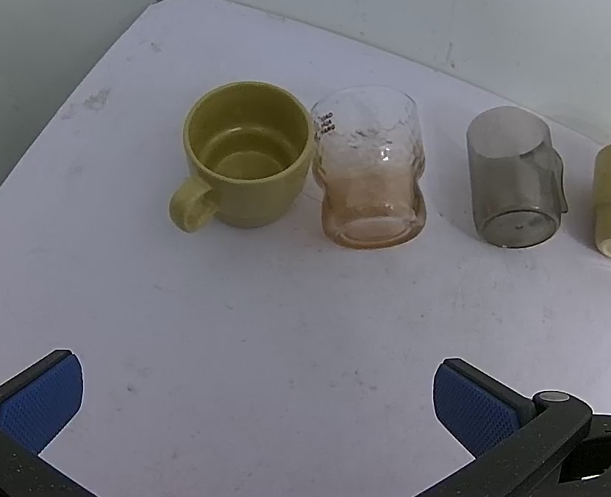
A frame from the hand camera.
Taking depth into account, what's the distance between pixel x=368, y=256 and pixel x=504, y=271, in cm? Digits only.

11.3

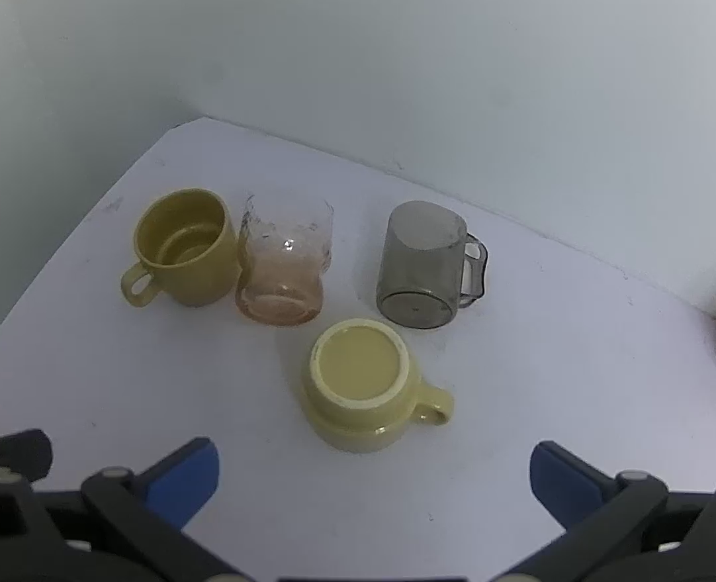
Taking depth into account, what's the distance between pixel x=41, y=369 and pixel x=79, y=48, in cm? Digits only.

40.5

